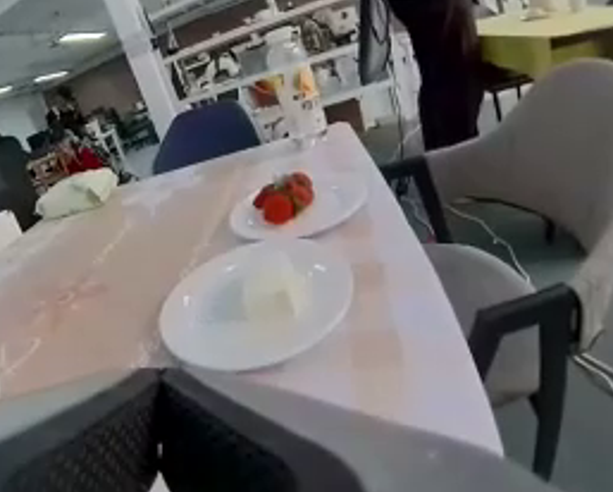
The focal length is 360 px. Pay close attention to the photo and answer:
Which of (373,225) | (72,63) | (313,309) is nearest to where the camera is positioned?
(313,309)

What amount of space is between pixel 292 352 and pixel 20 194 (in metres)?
1.579

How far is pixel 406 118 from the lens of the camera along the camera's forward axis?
3273mm

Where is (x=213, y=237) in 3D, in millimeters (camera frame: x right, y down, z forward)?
(-104, -8, 406)

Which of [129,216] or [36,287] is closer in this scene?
[36,287]

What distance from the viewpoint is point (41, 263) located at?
44.2 cm

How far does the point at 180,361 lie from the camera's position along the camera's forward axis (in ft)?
0.811

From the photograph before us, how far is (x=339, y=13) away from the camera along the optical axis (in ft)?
9.347

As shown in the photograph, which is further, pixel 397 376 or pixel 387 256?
pixel 387 256

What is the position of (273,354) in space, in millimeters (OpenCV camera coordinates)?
(-19, 71, 239)

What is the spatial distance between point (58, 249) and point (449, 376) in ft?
1.764

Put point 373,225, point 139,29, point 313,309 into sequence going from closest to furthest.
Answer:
1. point 313,309
2. point 373,225
3. point 139,29

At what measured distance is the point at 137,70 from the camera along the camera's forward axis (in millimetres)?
2528

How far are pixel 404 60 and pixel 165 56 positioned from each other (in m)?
2.096

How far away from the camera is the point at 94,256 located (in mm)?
430

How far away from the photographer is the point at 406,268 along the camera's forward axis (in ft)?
0.954

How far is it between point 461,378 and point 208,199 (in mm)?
408

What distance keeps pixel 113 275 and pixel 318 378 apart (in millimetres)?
275

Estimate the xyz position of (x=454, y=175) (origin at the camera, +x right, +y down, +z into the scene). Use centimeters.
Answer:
(30.9, -13.5, 77.0)

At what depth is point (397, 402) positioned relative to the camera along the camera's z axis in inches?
7.75

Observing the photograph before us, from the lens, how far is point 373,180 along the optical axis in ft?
1.426

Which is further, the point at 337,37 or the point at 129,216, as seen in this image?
the point at 337,37
